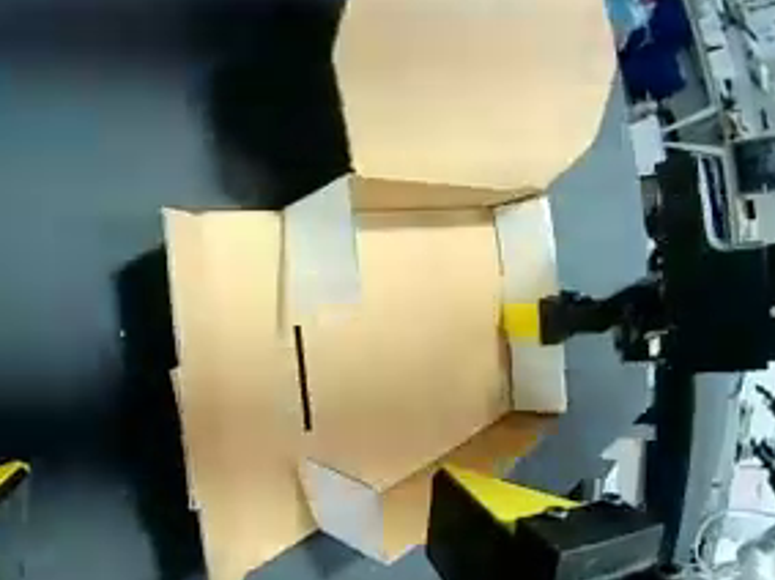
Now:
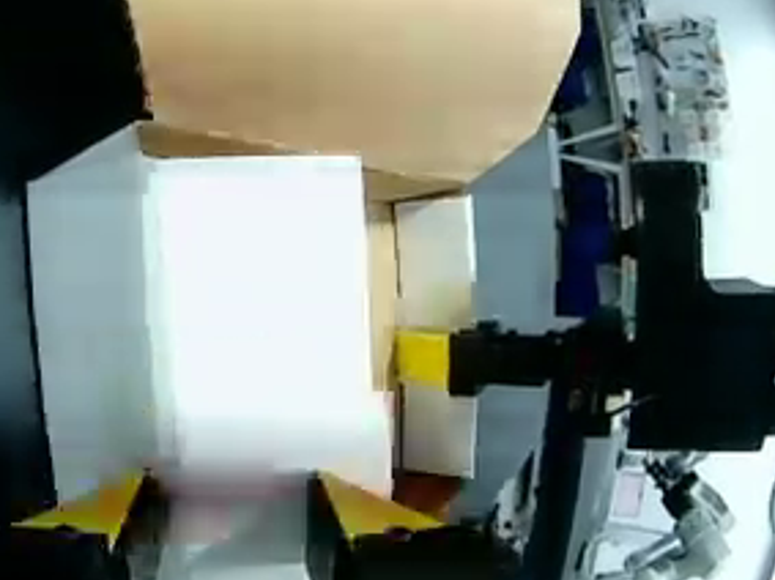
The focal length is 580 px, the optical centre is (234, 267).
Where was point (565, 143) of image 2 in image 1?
[668, 131]
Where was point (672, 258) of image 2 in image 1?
[684, 229]
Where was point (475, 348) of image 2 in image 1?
[557, 310]
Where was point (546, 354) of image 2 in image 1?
[610, 310]
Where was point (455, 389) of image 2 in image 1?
[546, 341]
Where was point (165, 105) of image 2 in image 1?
[361, 163]
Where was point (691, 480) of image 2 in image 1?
out of view
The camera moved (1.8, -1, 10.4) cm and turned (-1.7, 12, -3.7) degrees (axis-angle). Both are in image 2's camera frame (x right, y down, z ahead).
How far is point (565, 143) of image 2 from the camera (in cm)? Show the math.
Match in image 1: (668, 131)
Lens distortion: too large to triangulate
Depth ≈ 376.5 cm
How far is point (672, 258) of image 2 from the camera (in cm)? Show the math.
Match in image 1: (684, 229)
Lens distortion: too large to triangulate
Depth ≈ 16.6 cm
